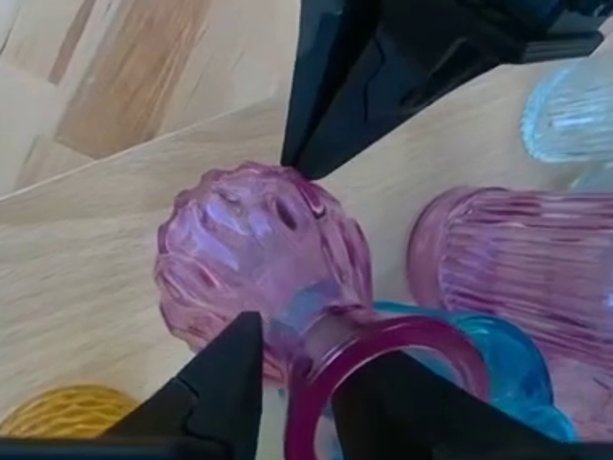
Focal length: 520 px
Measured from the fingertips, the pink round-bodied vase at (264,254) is 2.4 centimeters away.
